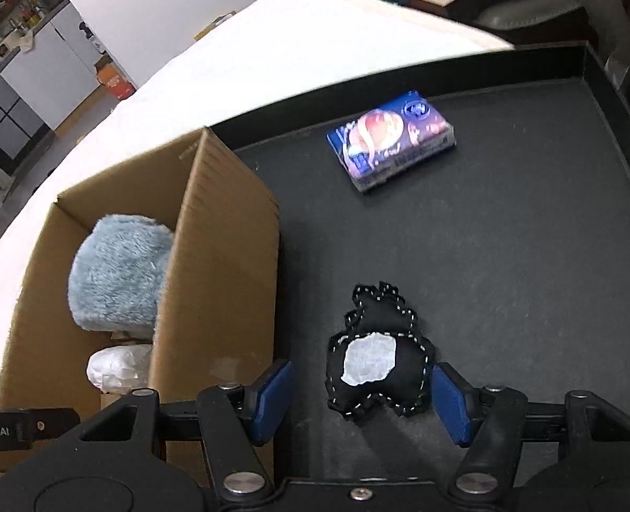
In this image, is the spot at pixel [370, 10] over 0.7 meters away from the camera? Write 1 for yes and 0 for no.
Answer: 0
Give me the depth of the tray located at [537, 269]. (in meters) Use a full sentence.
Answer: The camera is separated from the tray located at [537, 269] by 0.180 meters.
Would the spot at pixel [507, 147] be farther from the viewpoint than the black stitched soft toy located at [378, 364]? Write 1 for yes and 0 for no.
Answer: 1
